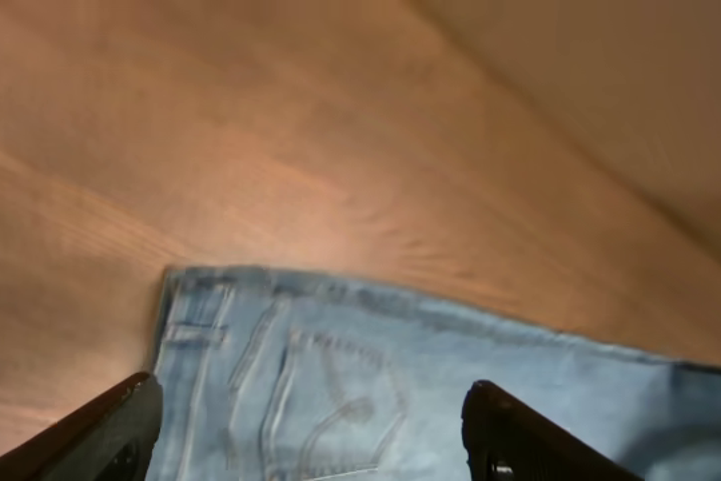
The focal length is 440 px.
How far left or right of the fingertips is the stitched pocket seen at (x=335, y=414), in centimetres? 1.9 centimetres right
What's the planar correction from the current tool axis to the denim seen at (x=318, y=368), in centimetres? 0.2 centimetres right / 23.1 centimetres down
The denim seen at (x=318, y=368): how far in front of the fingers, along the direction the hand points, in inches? 10.3 inches
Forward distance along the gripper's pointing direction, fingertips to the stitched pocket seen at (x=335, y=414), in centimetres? 24.3 centimetres
